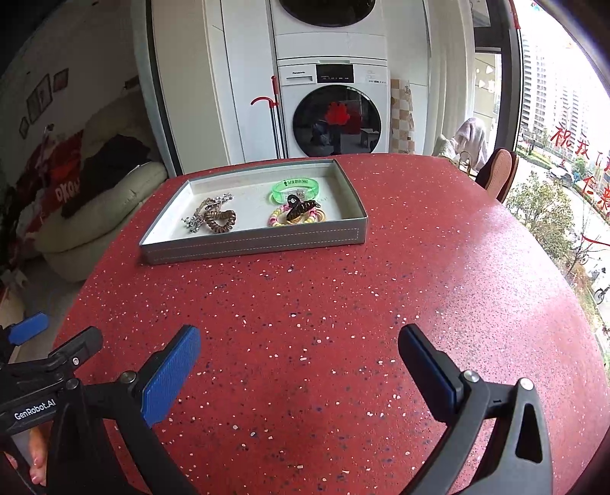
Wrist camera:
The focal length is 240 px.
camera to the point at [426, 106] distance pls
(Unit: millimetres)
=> Roughly 1126 millimeters from the viewpoint.
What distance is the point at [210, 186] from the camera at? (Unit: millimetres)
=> Roughly 420 millimeters.
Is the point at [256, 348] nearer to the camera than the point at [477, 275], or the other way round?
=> The point at [256, 348] is closest.
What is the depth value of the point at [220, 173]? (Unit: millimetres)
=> Roughly 409 millimeters from the viewpoint.
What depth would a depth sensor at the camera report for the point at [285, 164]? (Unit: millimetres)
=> The point at [285, 164] sits about 406 millimeters away.
